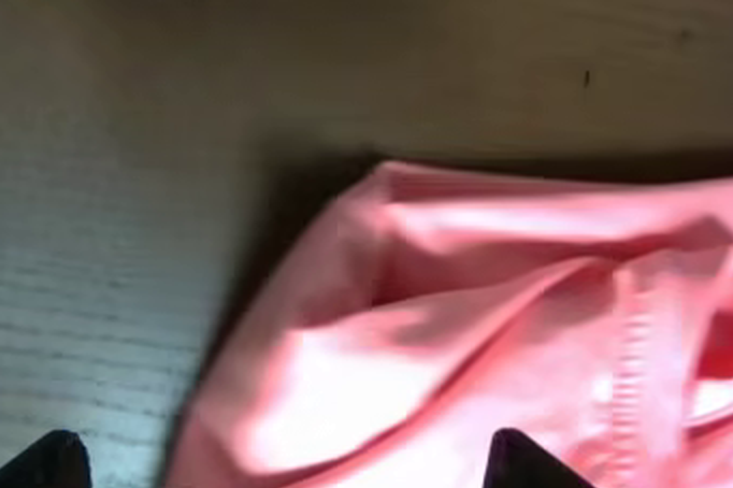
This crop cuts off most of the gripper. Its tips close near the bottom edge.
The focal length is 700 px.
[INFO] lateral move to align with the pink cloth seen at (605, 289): right 0.096 metres
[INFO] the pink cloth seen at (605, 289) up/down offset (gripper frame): down 0.033 metres
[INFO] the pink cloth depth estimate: 0.199 metres
